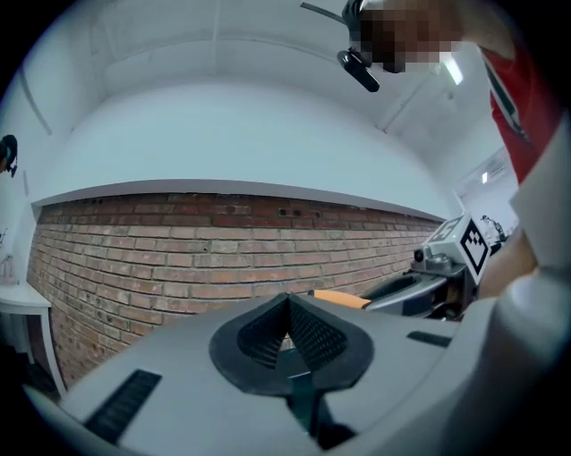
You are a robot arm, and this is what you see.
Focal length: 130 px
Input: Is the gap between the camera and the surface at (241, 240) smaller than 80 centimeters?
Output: yes
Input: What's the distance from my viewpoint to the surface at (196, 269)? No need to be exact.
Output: 46 centimeters
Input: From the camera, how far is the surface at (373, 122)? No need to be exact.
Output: 145 centimeters
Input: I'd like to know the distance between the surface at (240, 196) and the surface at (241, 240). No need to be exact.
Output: 22 centimeters
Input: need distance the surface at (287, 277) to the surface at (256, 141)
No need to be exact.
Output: 67 centimeters
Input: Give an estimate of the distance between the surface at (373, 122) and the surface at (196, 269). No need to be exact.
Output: 255 centimeters
